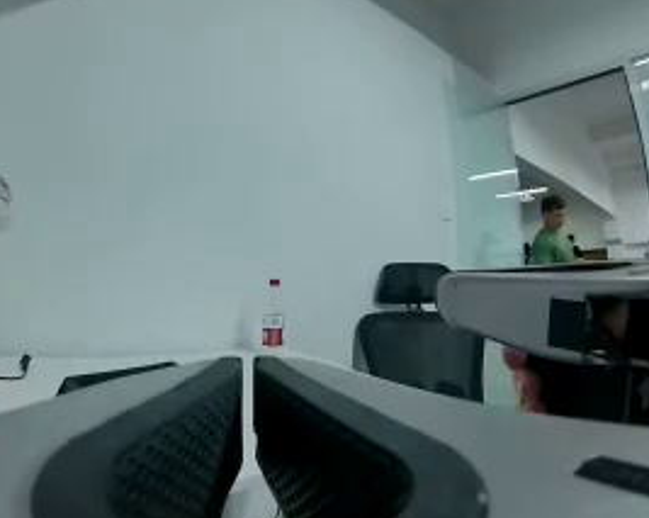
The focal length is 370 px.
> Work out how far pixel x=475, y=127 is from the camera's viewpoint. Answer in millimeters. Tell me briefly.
Pixel x=475, y=127 sits 2336 millimeters from the camera.
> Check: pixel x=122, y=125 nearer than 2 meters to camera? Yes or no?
Yes
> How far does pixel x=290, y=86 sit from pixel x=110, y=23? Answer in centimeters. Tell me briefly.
Pixel x=110, y=23 and pixel x=290, y=86 are 69.9 centimeters apart.
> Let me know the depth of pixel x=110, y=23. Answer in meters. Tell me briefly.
The distance between the lens and pixel x=110, y=23 is 0.830 meters.
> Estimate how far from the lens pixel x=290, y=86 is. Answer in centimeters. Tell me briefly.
The estimated depth of pixel x=290, y=86 from the camera is 129.7 centimeters.
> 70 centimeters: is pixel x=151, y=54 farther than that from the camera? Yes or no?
Yes
